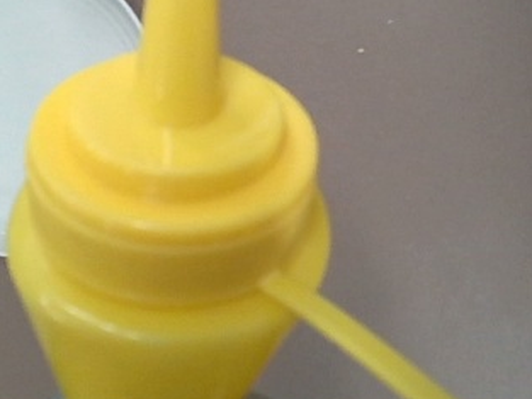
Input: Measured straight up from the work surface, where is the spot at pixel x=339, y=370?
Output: 0.0 in
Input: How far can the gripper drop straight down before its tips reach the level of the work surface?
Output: 10.3 in
